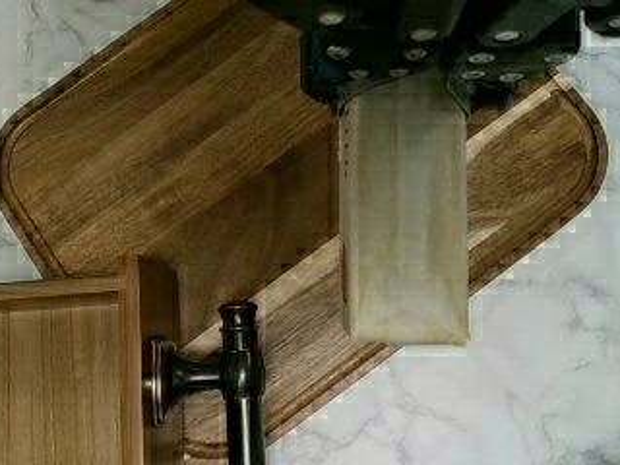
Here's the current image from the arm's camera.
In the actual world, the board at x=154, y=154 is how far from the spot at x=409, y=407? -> around 26.5 centimetres
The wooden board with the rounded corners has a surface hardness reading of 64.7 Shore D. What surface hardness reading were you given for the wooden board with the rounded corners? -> 64.7 Shore D
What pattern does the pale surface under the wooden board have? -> Grey marble-like veining
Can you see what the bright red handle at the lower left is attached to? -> The handle is dark, not red; it's attached to a wooden panel
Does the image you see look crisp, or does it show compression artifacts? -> It shows blocky compression artifacts
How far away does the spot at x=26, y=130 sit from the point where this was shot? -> around 45.3 centimetres
